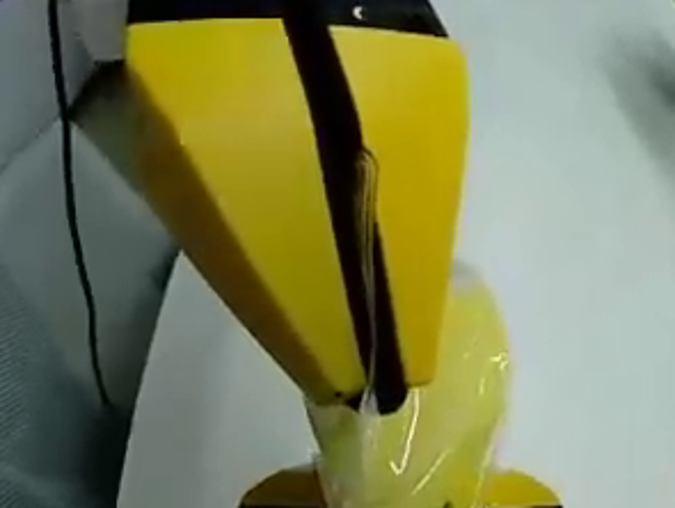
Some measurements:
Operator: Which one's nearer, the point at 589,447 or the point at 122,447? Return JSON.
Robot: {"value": "point at 589,447"}
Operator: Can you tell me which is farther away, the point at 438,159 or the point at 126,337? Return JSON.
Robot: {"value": "point at 126,337"}
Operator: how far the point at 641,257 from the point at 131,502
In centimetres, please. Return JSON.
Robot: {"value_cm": 49.9}
